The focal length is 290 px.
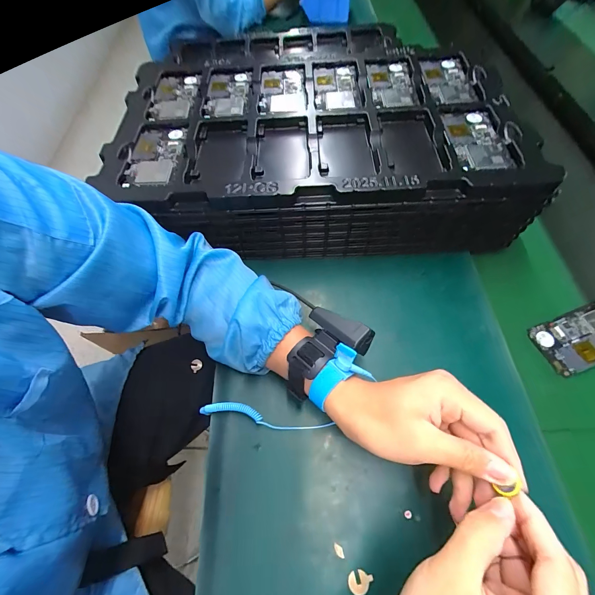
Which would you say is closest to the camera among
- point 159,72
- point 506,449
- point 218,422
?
point 506,449

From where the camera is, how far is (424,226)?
0.388m

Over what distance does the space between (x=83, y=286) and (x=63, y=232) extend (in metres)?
0.046

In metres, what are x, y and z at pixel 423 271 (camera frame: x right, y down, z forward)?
(0.185, -0.037, 0.429)

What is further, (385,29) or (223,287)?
(385,29)

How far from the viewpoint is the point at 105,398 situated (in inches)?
17.92

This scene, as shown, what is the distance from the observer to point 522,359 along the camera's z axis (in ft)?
1.211

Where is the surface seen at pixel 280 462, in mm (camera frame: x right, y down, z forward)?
(-18, 175, 310)

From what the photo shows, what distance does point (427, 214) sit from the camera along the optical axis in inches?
14.59

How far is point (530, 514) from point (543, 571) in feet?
0.101

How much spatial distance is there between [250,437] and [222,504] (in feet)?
0.211

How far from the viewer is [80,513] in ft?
0.911

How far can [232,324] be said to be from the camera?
302mm

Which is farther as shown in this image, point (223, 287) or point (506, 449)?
point (223, 287)

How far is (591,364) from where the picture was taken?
0.356 m

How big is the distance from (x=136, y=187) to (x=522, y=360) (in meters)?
0.527

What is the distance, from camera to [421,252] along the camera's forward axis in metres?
0.434

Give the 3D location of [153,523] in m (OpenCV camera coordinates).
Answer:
(-0.248, 0.389, 0.503)

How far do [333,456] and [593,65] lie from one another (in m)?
1.654

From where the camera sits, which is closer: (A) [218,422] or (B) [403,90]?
(A) [218,422]

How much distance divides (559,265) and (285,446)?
1.729 feet

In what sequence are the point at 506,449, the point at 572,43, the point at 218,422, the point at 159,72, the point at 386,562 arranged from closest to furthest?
1. the point at 506,449
2. the point at 386,562
3. the point at 218,422
4. the point at 159,72
5. the point at 572,43

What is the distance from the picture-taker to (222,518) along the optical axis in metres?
0.285
